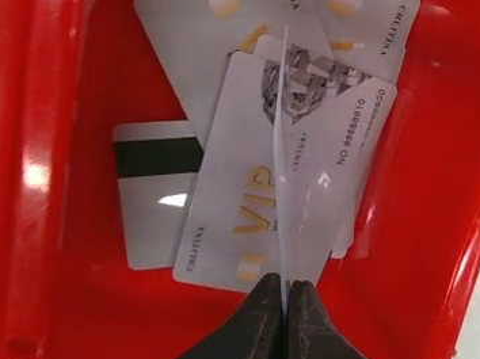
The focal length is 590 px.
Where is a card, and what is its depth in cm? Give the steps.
Location: (233, 0)
Edges: (166, 71), (312, 3)
Size in the image = √((312 − 166)² + (71 − 3)²) = 161 px
Physical size ≈ 5.3 cm
Distance from the camera = focal length × physical size ÷ size in the image = 590 × 5.3 ÷ 161 = 19.4 cm
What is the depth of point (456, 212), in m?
0.166
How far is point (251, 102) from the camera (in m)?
0.201
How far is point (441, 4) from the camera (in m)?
0.191
